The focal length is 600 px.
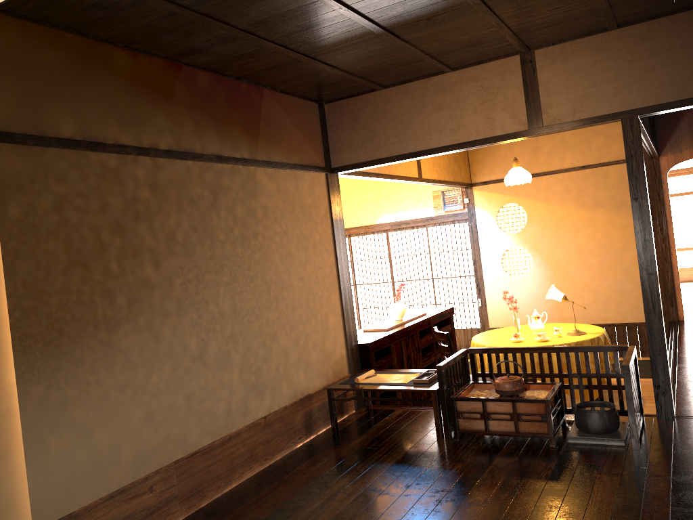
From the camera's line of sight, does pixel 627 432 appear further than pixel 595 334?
No

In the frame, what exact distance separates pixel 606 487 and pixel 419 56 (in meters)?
2.82

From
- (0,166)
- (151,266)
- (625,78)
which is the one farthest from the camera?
(625,78)

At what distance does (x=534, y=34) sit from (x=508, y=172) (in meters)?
3.98

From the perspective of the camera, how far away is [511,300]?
6304mm

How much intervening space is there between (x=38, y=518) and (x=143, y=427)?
2.10 ft

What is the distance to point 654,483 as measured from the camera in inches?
120

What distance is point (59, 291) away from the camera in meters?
2.80

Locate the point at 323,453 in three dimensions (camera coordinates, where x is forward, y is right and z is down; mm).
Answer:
(4054, -158, 1428)

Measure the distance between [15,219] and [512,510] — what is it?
2689 millimetres

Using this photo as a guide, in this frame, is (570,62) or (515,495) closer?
(515,495)

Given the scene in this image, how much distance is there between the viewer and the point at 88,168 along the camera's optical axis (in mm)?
3012

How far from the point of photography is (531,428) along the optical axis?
12.3 ft

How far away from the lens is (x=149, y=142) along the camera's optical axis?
11.1 ft

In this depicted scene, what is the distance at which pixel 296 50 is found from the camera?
369cm

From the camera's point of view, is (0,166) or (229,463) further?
(229,463)

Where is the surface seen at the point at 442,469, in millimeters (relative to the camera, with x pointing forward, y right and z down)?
(3539, 569, 1338)

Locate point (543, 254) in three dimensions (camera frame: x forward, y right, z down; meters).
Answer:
(8.05, 2.64, 0.16)

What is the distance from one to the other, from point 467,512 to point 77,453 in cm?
189

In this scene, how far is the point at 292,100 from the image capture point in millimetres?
4695

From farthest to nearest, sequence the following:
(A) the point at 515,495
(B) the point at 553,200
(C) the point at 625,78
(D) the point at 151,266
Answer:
(B) the point at 553,200 > (C) the point at 625,78 > (D) the point at 151,266 > (A) the point at 515,495

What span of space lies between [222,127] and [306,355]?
1779 mm

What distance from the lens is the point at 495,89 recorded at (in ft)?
14.4
